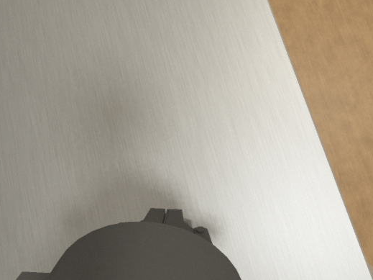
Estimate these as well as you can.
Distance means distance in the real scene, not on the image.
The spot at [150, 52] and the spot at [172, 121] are 3 inches apart.
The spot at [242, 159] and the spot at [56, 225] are 8 inches apart.
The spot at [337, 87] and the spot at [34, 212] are 47 inches apart.
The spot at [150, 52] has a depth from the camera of 12 inches.
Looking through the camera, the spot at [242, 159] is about 11 inches away.
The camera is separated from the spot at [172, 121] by 12 inches.
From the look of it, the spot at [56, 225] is 12 inches from the camera.
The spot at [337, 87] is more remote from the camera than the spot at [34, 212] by 34 inches.
